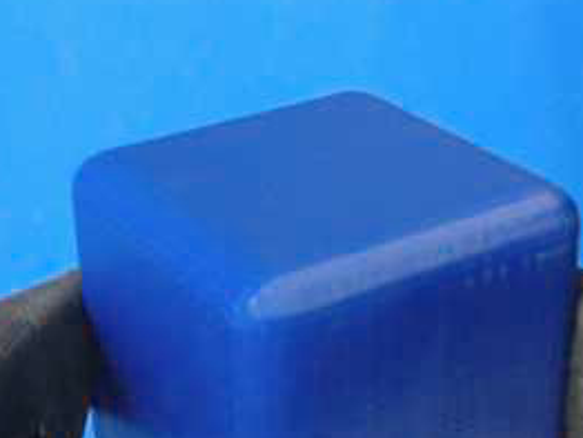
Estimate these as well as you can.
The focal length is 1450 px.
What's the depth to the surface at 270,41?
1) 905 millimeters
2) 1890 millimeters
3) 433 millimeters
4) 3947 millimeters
3) 433 millimeters

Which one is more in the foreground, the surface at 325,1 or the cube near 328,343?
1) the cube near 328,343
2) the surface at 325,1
1) the cube near 328,343

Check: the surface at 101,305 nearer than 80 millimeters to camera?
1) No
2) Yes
1) No

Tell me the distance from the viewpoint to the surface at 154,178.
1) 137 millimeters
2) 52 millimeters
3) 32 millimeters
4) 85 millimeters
1) 137 millimeters

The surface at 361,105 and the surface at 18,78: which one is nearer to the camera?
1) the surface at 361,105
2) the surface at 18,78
1) the surface at 361,105

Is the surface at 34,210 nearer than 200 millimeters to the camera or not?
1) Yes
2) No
2) No

